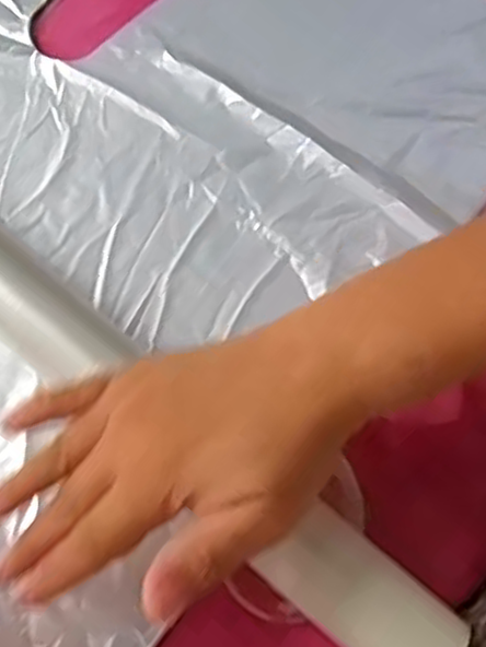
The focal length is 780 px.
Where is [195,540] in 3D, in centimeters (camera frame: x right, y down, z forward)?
(-1.6, 7.1, 26.3)

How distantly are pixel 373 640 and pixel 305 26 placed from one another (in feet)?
0.999

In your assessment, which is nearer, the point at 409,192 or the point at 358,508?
the point at 358,508

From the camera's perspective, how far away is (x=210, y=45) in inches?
16.26

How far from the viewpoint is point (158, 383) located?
0.980 feet

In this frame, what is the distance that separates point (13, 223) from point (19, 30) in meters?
0.114

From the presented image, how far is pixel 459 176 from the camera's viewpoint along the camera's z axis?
0.407m

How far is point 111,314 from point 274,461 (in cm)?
13.6

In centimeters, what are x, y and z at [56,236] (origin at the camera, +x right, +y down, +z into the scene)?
(-9.4, -4.4, 38.4)

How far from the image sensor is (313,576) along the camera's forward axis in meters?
0.330

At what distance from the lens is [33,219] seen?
384 millimetres

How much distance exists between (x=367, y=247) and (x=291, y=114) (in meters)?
0.081

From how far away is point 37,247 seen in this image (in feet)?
1.251

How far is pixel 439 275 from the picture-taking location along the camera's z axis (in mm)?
287

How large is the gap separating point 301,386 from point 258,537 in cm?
5.3

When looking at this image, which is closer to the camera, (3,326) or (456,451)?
(3,326)

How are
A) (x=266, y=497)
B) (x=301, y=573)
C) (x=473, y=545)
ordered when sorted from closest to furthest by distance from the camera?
(x=266, y=497), (x=301, y=573), (x=473, y=545)

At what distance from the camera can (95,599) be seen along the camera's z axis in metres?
0.345

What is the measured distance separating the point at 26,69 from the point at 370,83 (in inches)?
7.26

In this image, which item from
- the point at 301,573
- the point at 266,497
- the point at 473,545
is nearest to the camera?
the point at 266,497

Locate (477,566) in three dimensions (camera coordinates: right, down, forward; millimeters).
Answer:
(102, 107, 372)

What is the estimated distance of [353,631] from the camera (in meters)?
0.326
